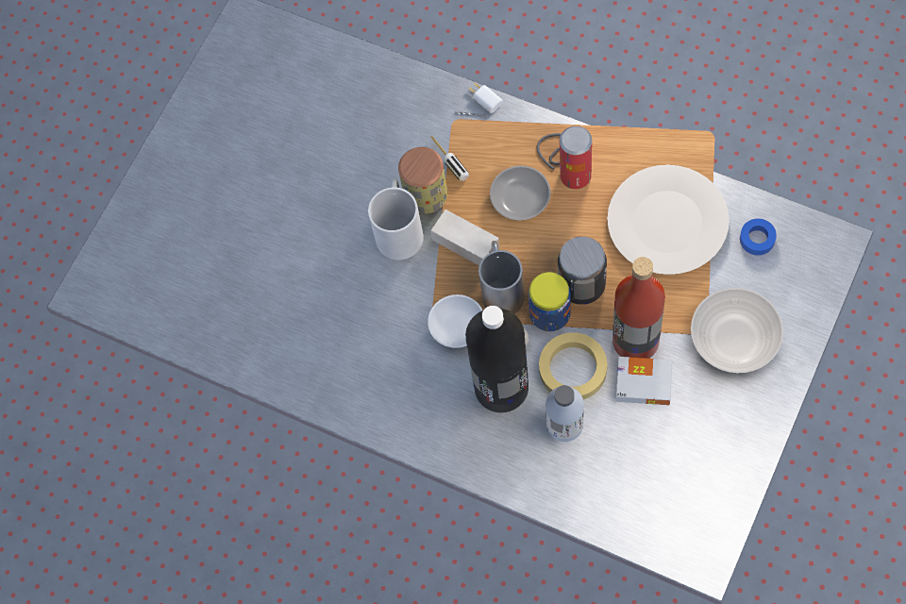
The jar at pixel column 549, row 302 lies at roughly 259cm from the camera.
Seen from the camera, the point at column 659, row 369 lies at a depth of 262cm.
Measured from the camera, the plate at pixel column 668, row 218 is 274cm away.
